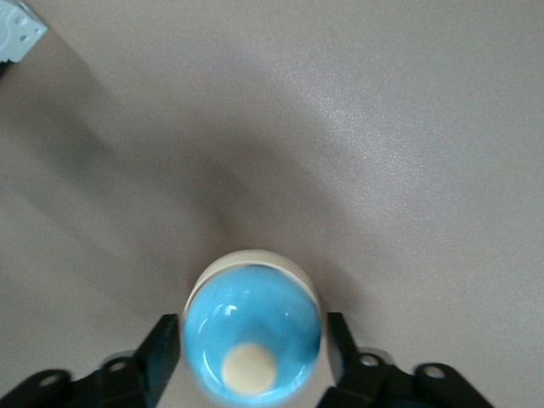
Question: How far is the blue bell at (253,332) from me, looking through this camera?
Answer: 118 millimeters.

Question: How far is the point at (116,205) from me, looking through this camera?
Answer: 149 millimeters.

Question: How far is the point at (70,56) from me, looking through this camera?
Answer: 136 millimeters.

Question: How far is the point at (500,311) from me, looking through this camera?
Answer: 157 millimeters.

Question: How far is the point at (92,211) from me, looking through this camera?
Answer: 150 millimeters.

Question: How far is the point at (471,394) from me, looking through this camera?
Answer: 92 millimeters.

